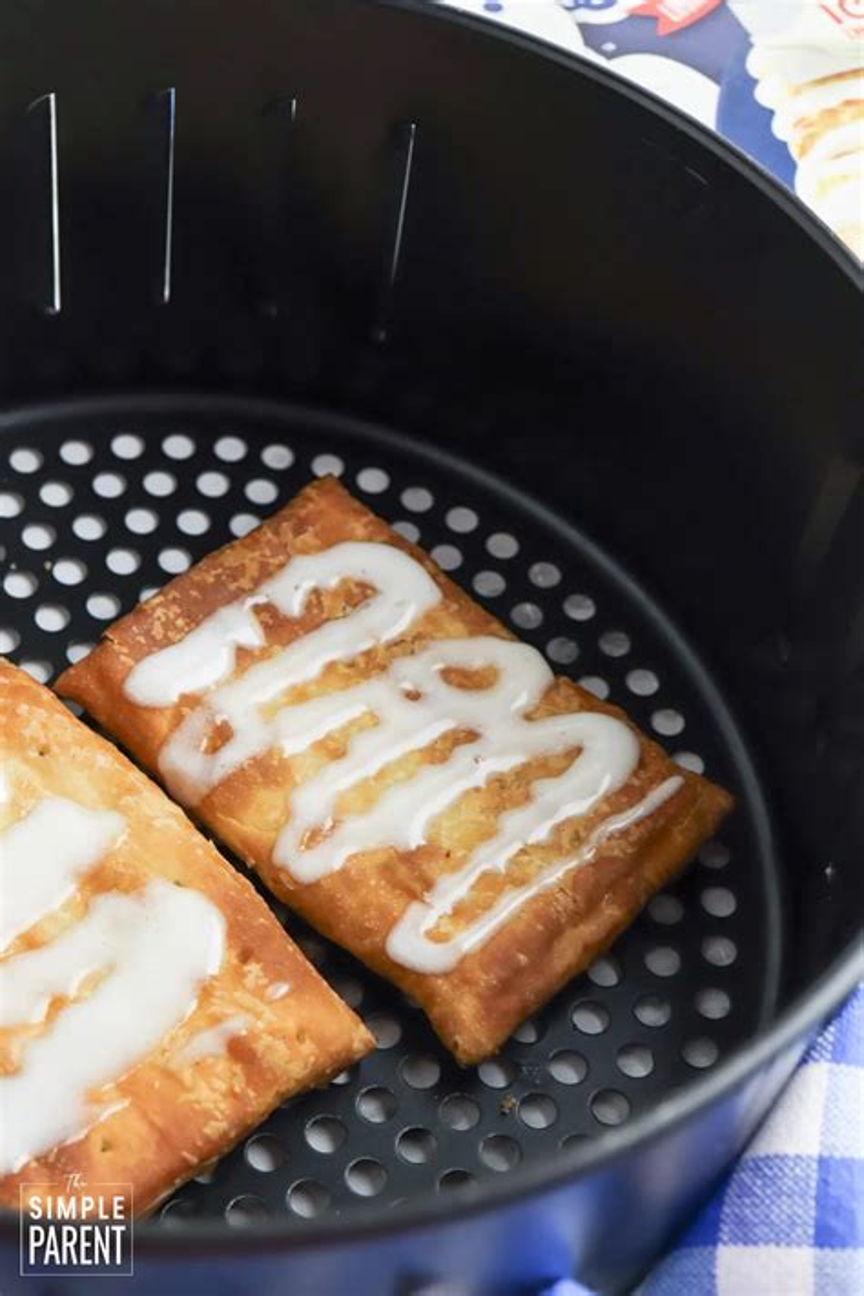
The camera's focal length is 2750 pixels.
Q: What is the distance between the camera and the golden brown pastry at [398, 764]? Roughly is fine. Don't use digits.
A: forty-nine centimetres
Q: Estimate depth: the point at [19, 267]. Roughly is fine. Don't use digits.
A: fifty-three centimetres
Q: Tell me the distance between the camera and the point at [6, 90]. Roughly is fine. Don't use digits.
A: fifty-one centimetres
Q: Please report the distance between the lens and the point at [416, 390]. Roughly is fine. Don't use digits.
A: fifty-six centimetres
